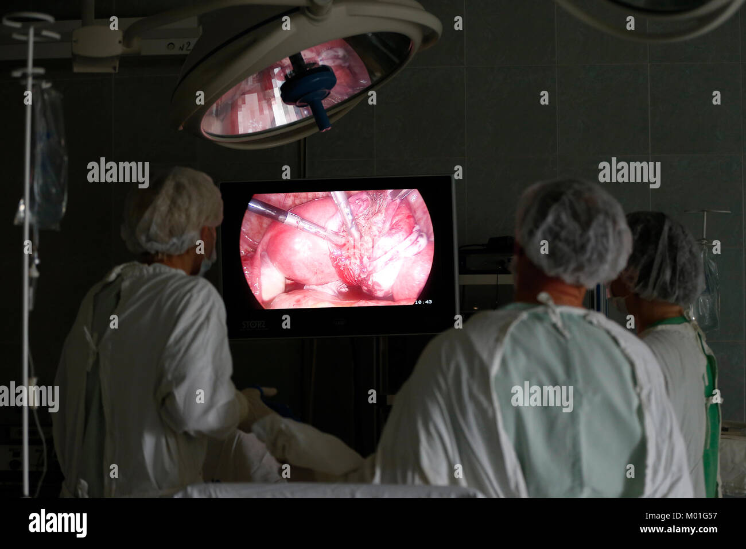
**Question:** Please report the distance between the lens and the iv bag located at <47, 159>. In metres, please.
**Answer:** 1.98 meters

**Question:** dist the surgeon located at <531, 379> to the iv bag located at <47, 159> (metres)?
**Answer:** 1.03 meters

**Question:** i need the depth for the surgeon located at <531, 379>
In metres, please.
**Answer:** 1.99 meters

